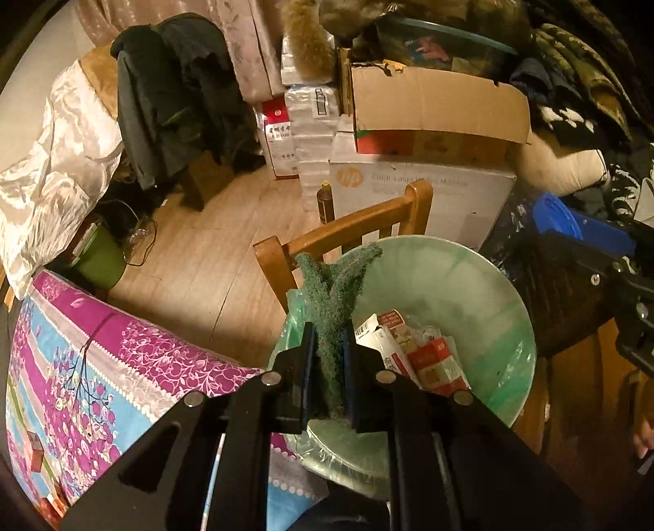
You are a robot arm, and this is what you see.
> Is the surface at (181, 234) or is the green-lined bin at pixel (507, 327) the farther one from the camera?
the surface at (181, 234)
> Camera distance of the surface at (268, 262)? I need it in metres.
around 0.280 meters
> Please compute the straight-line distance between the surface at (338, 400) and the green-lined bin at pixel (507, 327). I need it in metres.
around 0.240 meters
